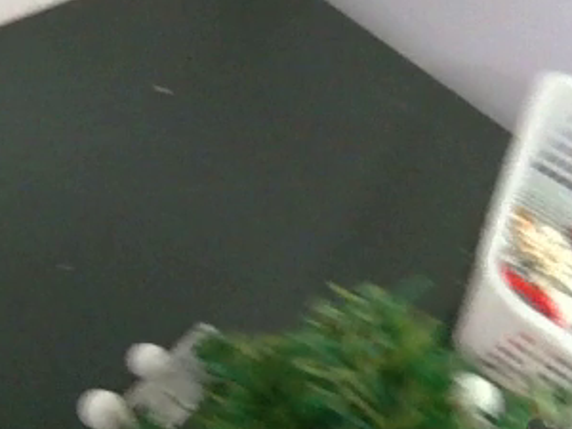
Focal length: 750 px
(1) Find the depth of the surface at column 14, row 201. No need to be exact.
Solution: ~527 millimeters.
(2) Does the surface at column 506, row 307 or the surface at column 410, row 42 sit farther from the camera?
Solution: The surface at column 410, row 42.
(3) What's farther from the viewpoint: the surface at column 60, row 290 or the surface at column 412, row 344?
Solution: The surface at column 60, row 290.
